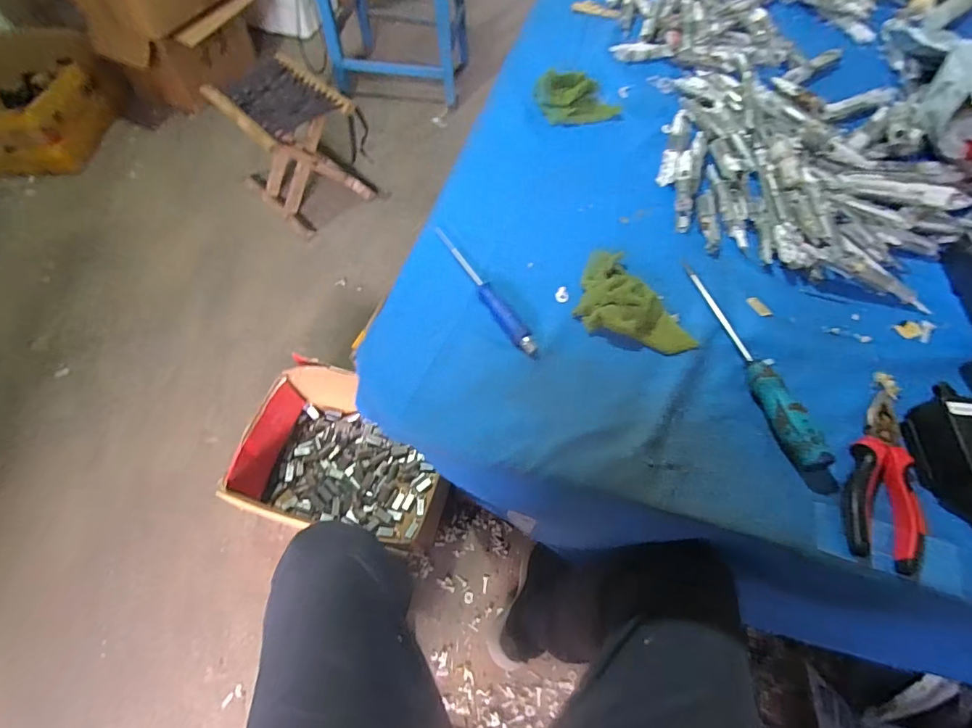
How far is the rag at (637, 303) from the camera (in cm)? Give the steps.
Opposite edges: (592, 253), (679, 354)
Real span across the line of sight ≈ 13.5 cm
Apparent span = √((679 - 592)² + (354 - 253)²) = 133 px
Focal length ≈ 450 px
Depth = focal length · real span / apparent span = 450 · 13.5 / 133 = 45.7 cm
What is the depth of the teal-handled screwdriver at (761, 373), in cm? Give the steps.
Opposite edges: (688, 268), (813, 471)
Real span across the line of sight ≈ 23.3 cm
Apparent span = √((813 - 688)² + (471 - 268)²) = 238 px
Depth = focal length · real span / apparent span = 450 · 23.3 / 238 = 44.1 cm
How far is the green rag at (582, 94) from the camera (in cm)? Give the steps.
Opposite edges: (535, 102), (621, 109)
Real span across the line of sight ≈ 11.8 cm
Apparent span = √((621 - 535)² + (109 - 102)²) = 86 px
Depth = focal length · real span / apparent span = 450 · 11.8 / 86 = 61.7 cm
